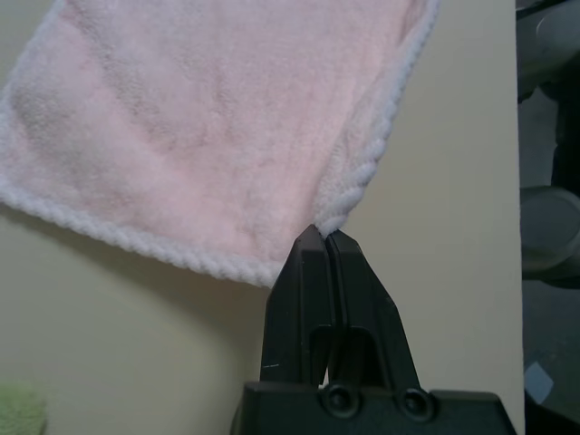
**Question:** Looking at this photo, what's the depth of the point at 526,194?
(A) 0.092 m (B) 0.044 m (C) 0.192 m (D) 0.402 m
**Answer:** D

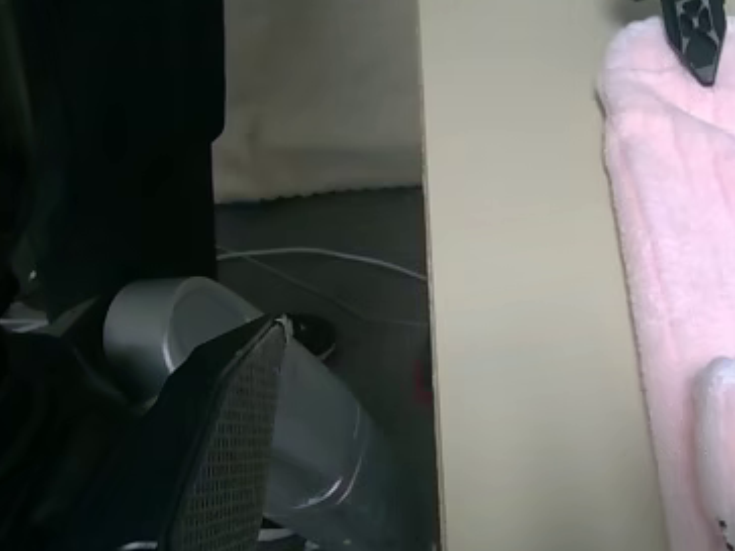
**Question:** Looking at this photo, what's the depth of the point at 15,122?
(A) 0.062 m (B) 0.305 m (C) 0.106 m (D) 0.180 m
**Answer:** B

